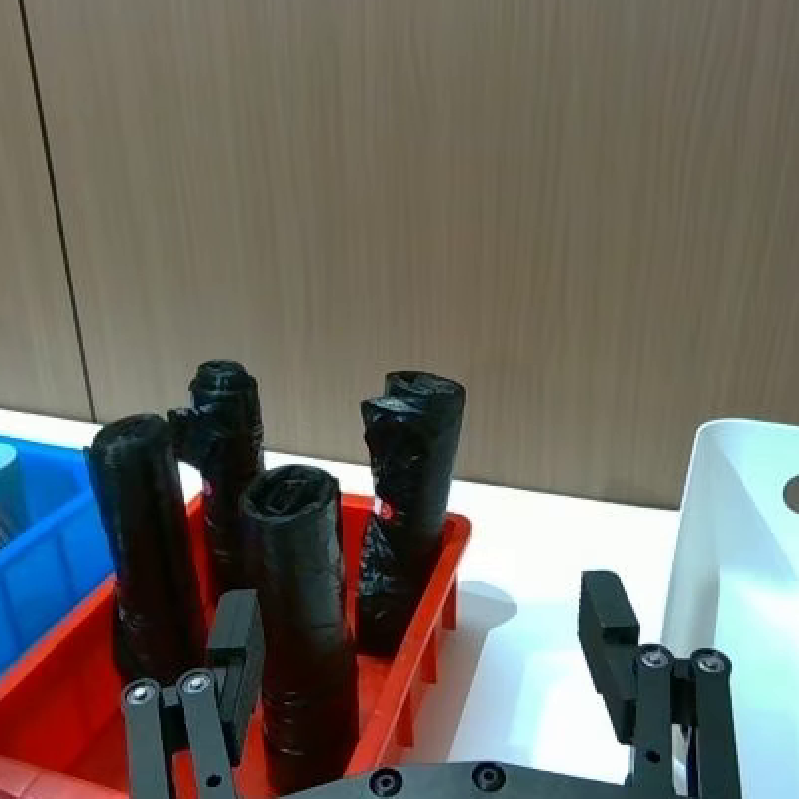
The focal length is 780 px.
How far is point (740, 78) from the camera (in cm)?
49.5
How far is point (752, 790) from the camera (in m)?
0.39
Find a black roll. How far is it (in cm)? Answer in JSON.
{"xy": [157, 635], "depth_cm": 39.7}
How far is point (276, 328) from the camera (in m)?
0.67
